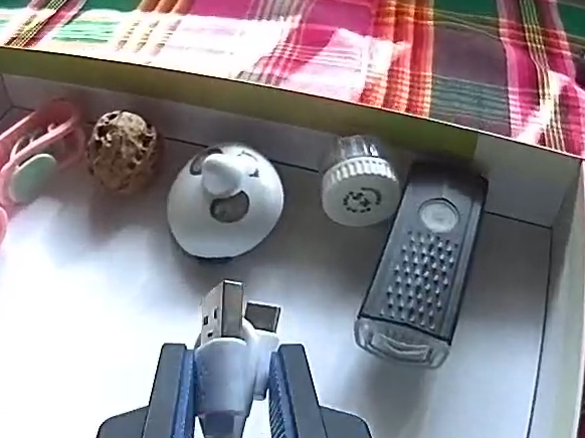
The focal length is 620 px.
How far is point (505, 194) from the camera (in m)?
0.195
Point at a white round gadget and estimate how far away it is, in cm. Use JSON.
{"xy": [360, 189], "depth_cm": 19.1}
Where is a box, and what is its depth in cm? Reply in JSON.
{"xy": [58, 330], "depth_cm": 19.1}
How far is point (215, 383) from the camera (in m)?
0.112
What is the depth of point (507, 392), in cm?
16.0
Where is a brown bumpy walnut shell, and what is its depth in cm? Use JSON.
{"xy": [126, 148], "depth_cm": 20.9}
